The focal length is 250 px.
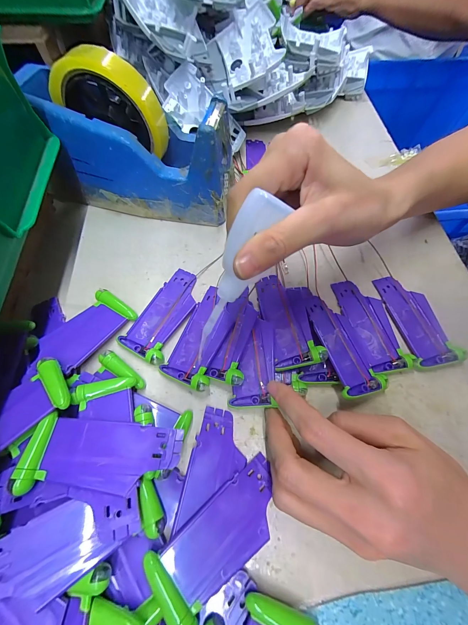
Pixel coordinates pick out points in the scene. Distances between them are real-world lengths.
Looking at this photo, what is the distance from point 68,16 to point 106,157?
0.201 m

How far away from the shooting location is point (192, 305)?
231 millimetres

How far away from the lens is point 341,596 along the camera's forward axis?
0.511 feet

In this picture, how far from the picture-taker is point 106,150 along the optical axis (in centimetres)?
22.1

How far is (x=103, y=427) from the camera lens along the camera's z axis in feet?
0.546

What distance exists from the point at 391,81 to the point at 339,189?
2.358ft

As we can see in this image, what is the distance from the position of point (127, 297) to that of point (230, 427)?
5.75 inches

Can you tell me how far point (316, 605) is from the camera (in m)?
0.154

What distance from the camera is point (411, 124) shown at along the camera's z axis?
655 millimetres

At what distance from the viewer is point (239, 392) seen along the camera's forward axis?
20.0cm

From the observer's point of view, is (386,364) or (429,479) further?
(386,364)

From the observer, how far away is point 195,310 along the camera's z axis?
0.230 m

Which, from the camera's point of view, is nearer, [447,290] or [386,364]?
[386,364]

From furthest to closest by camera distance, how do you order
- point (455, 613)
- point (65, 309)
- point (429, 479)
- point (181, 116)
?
point (181, 116) → point (65, 309) → point (455, 613) → point (429, 479)

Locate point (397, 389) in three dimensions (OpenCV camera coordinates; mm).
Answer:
(134, 63, 210)

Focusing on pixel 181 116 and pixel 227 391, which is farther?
pixel 181 116

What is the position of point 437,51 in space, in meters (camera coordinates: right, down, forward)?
(0.484, -0.621, 0.589)

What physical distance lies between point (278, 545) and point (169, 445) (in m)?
0.094

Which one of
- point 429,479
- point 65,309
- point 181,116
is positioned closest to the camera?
point 429,479

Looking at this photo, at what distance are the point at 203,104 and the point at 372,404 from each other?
1.215ft

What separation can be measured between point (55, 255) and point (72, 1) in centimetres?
27.5

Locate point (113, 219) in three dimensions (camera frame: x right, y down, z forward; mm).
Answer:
(-132, -102, 276)

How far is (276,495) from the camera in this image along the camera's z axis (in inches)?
6.03
